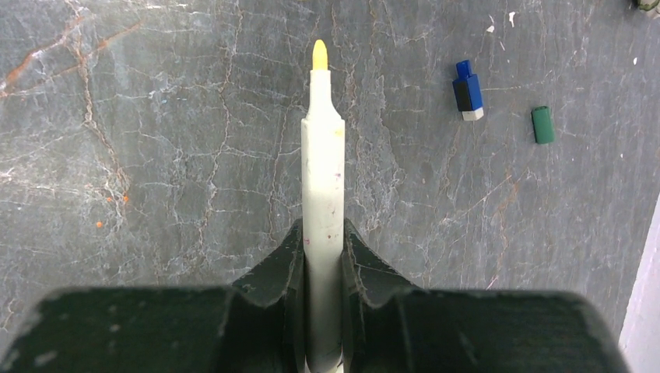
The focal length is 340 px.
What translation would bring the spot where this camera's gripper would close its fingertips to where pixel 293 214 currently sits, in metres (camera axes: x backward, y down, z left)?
(-0.042, -0.002, 0.018)

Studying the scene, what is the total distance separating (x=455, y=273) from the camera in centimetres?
26.5

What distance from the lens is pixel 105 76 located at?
0.463ft

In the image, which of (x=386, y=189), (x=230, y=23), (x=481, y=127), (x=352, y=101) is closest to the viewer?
(x=230, y=23)

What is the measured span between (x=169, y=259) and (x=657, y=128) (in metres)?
0.528

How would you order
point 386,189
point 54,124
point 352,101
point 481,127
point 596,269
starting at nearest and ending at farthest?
1. point 54,124
2. point 352,101
3. point 386,189
4. point 481,127
5. point 596,269

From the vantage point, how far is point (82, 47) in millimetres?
136

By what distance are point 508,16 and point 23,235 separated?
319 mm

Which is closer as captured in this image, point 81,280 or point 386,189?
point 81,280

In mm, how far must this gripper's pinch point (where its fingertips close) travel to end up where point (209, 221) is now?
62

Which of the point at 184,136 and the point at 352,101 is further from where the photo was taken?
the point at 352,101

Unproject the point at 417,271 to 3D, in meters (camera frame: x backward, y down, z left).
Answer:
(-0.245, 0.061, -0.065)

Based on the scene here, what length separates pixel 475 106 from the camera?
229 millimetres

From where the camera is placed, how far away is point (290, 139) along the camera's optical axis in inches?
7.24

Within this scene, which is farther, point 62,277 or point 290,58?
point 290,58

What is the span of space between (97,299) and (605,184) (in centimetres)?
45.4

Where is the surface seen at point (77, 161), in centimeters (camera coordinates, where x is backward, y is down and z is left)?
(-14.1, -1.1, 10.6)

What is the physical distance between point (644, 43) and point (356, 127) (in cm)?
36.2

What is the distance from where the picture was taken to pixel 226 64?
16.3 centimetres

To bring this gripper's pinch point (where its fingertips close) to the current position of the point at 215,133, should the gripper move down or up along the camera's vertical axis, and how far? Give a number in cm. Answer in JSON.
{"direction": "up", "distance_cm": 4.4}

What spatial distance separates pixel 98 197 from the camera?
147mm

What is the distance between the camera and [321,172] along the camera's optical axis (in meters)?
0.092

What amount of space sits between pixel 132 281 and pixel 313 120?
0.128 meters

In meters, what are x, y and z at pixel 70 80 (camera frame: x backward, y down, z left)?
(-0.136, -0.044, 0.105)

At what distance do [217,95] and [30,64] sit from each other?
70 millimetres

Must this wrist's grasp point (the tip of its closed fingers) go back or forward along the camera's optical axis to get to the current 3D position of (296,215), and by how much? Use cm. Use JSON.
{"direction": "forward", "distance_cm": 4.3}

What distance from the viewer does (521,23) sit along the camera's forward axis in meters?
0.257
